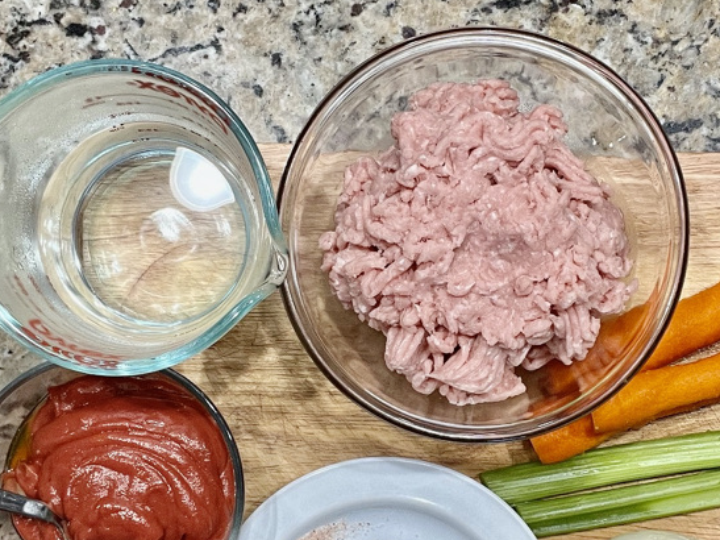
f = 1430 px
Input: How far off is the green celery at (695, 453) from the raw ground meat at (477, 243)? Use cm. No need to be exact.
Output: 18
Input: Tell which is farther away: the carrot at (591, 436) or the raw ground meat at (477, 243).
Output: carrot
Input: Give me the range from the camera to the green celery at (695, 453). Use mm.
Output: 721
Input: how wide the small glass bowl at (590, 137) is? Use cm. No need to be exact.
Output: 19
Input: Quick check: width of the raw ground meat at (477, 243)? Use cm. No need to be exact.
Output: 14
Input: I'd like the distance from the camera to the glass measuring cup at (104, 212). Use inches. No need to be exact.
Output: 27
